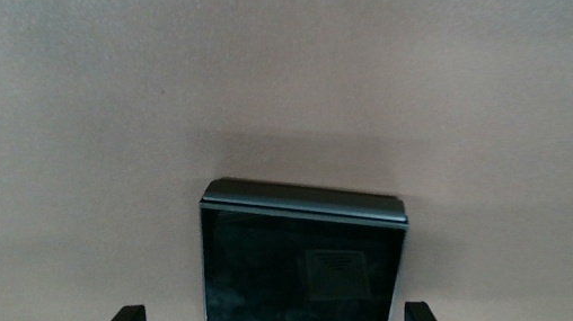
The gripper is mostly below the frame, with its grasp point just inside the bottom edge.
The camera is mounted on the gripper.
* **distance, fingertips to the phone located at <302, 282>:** 1.8 cm
